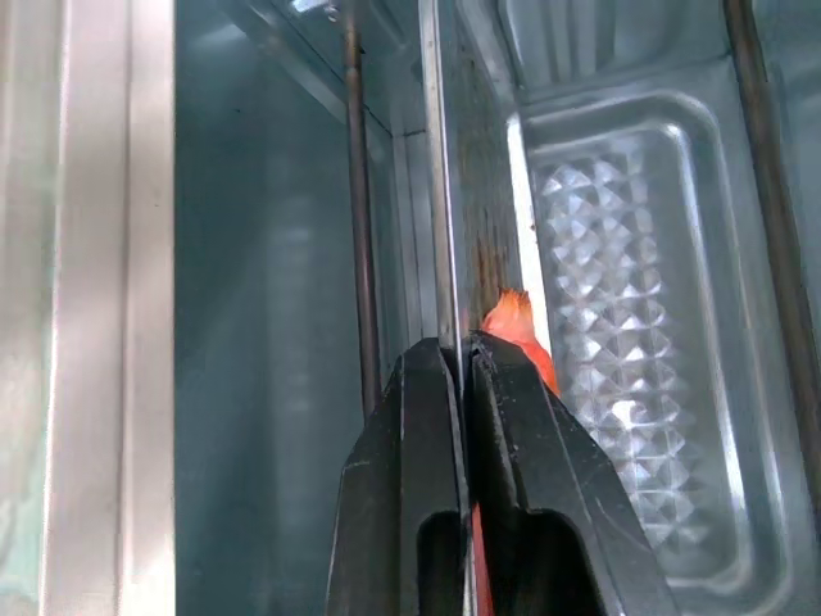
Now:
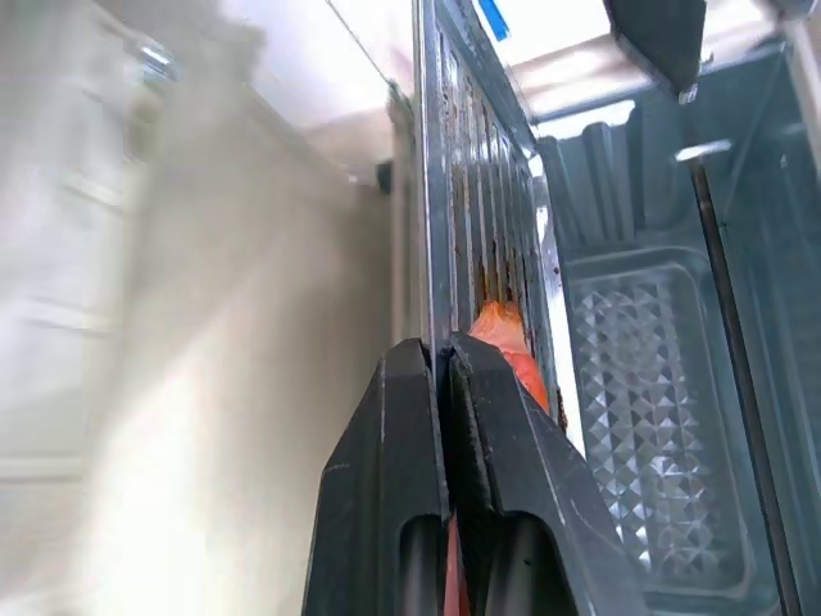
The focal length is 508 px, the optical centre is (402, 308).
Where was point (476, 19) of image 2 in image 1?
out of view
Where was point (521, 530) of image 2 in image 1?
on the gripper
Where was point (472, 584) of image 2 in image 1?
on the gripper
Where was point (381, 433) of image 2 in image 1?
on the gripper
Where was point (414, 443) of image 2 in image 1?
on the gripper
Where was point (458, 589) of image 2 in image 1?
on the gripper
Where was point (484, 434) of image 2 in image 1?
on the gripper
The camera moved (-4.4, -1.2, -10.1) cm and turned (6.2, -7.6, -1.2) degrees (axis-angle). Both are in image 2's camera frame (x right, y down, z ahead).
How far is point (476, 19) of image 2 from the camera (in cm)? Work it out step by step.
In image 1: out of view, so can't triangulate
Depth ≈ 15.9 cm
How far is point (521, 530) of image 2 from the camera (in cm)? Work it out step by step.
In image 1: it moves with the camera, so can't triangulate
Depth ≈ 5.8 cm
